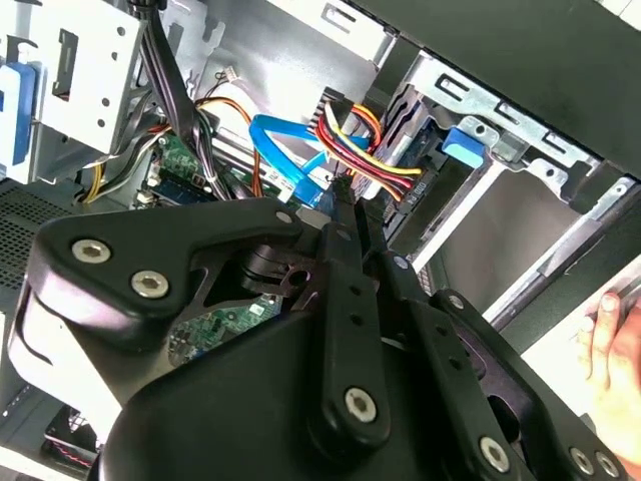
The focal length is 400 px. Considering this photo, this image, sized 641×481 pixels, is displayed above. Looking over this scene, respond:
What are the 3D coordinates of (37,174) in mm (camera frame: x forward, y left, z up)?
(196, 140, 32)

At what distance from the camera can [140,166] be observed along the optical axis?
346mm

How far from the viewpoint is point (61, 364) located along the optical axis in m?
0.070

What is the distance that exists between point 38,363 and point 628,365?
1.440ft

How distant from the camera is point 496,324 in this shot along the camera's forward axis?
190 millimetres

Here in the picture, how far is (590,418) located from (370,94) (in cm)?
46.4

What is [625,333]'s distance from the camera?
1.153ft

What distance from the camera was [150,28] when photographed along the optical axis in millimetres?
175

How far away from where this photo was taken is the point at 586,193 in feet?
0.509

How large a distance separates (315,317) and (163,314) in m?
0.032

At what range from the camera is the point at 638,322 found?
0.347m

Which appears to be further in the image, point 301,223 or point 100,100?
point 100,100

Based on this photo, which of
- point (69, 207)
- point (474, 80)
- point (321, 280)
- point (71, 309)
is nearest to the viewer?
point (71, 309)

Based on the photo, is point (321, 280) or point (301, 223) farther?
point (301, 223)

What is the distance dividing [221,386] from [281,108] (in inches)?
11.25

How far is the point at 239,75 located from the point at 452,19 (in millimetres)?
215

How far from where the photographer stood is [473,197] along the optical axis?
17.7 centimetres

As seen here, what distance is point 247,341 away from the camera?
0.074m

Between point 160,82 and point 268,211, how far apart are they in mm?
125

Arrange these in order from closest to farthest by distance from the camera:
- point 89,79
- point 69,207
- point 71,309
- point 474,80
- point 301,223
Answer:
point 71,309 < point 301,223 < point 474,80 < point 89,79 < point 69,207

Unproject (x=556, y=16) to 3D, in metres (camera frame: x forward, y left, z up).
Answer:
(0.125, -0.076, 0.071)

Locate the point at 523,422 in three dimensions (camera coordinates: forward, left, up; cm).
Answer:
(9.1, -4.7, -4.3)

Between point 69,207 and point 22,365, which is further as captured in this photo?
point 69,207
